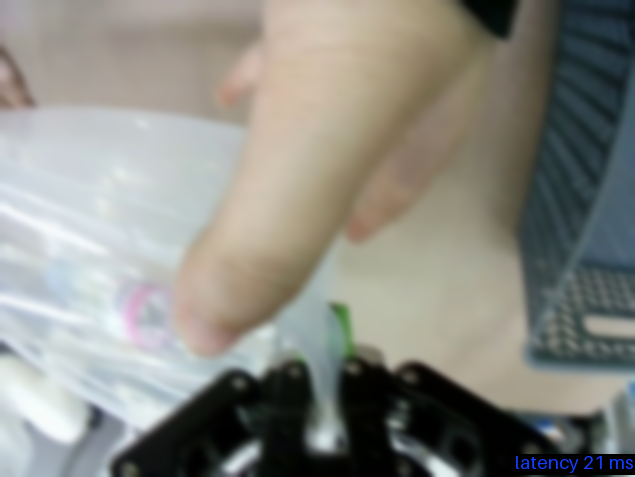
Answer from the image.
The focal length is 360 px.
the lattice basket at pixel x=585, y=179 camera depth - 6 inches
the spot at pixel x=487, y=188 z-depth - 11 inches
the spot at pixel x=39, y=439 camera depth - 79 inches
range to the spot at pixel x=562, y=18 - 7 inches
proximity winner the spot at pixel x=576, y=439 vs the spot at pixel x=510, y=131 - The spot at pixel x=510, y=131
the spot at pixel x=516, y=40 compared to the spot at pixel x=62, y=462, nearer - The spot at pixel x=516, y=40
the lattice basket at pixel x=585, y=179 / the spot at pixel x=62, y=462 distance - 135 inches
